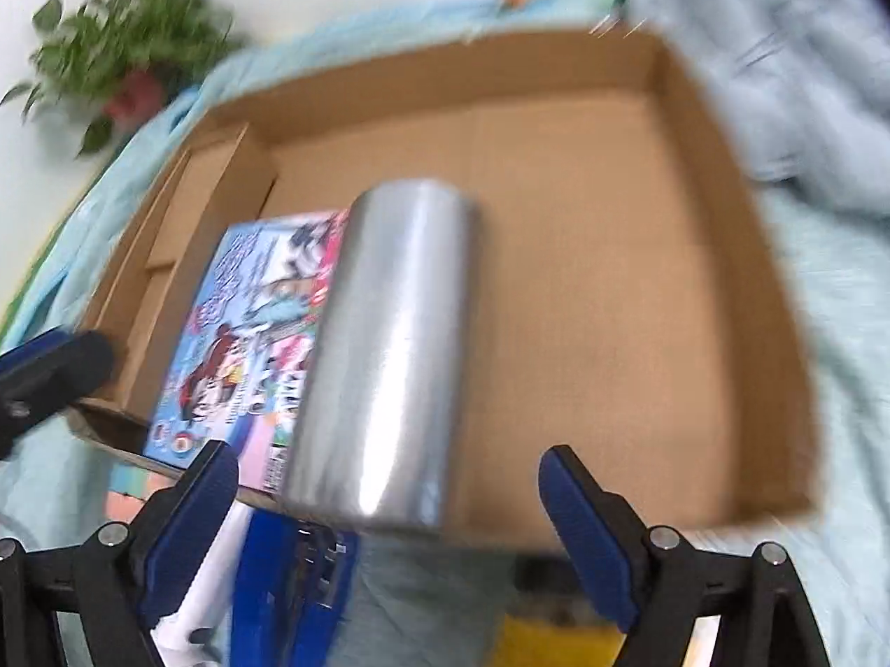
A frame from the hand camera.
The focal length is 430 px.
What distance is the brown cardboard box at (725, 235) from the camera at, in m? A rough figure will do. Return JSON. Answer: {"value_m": 0.18}
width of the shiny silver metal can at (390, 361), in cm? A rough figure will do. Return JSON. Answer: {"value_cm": 7}
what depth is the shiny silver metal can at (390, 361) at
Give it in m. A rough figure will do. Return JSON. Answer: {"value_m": 0.17}
